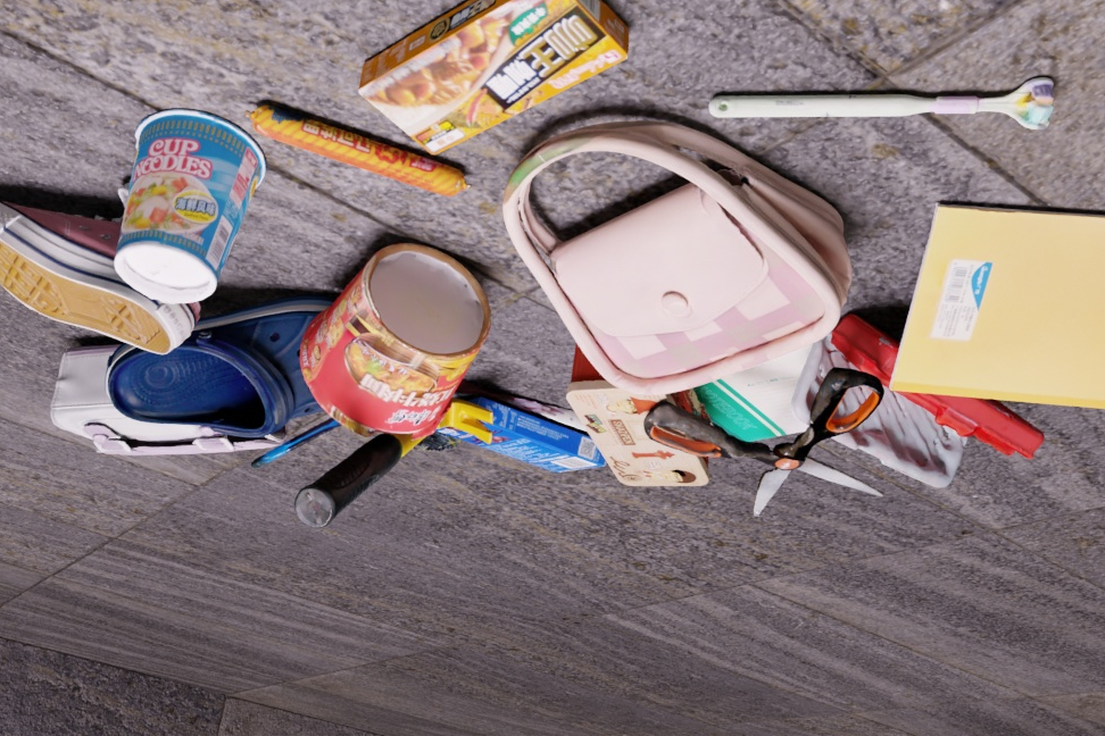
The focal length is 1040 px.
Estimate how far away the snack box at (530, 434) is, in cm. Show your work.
Opposite edges: (436, 431), (604, 465)
True size across the view ≈ 17.2 cm
Size in pixels = √((604 - 436)² + (465 - 431)²) = 171 px
Distance = focal length · true size / size in pixels = 1040 · 17.2 / 171 = 104.6 cm
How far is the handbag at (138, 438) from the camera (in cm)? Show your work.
Opposite edges: (70, 350), (260, 450)
True size across the view ≈ 21.6 cm
Size in pixels = √((260 - 70)² + (450 - 350)²) = 215 px
Distance = focal length · true size / size in pixels = 1040 · 21.6 / 215 = 104.5 cm
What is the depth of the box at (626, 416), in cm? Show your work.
Opposite edges: (576, 349), (699, 486)
True size across the view ≈ 16.1 cm
Size in pixels = √((699 - 576)² + (486 - 349)²) = 184 px
Distance = focal length · true size / size in pixels = 1040 · 16.1 / 184 = 91.0 cm
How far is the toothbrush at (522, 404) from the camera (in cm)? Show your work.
Opposite edges: (459, 386), (583, 424)
True size across the view ≈ 12.9 cm
Size in pixels = √((583 - 459)² + (424 - 386)²) = 130 px
Distance = focal length · true size / size in pixels = 1040 · 12.9 / 130 = 103.2 cm
